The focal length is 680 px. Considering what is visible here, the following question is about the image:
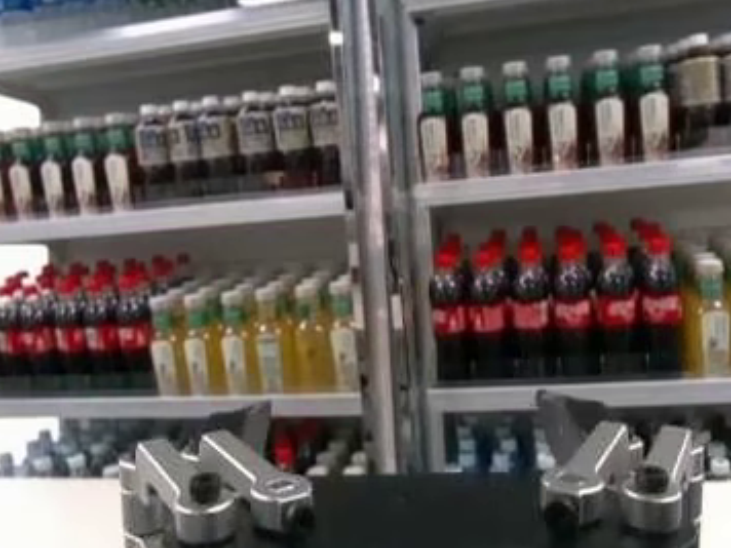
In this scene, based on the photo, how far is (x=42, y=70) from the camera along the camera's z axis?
4.709ft

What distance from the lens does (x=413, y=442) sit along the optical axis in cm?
115.2

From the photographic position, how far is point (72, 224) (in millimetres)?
1329

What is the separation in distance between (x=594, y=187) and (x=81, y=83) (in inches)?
47.95

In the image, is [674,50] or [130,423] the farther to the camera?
[130,423]

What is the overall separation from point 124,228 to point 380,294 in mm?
546

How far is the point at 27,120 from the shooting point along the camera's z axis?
77.70 inches

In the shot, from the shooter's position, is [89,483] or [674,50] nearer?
[89,483]

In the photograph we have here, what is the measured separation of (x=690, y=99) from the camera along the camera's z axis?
3.540ft

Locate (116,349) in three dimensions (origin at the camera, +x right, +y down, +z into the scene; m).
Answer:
(-0.484, 0.147, 1.341)

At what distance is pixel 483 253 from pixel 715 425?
0.56m

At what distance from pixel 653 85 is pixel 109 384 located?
1.14 m

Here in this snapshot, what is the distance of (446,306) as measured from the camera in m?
1.17

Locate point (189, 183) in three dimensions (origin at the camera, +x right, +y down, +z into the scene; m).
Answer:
(-0.332, -0.171, 1.302)

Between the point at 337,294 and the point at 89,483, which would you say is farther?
the point at 337,294

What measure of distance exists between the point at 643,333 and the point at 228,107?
2.763 feet

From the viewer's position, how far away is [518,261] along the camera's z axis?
46.34 inches

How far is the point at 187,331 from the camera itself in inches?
51.17

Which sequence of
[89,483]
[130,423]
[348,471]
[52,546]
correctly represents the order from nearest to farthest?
[52,546] < [89,483] < [348,471] < [130,423]

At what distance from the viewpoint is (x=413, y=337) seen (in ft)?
3.92

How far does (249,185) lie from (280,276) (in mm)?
249

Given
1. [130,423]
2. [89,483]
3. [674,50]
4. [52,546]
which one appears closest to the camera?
[52,546]

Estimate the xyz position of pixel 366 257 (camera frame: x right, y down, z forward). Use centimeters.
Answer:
(0.3, -2.6, 108.8)
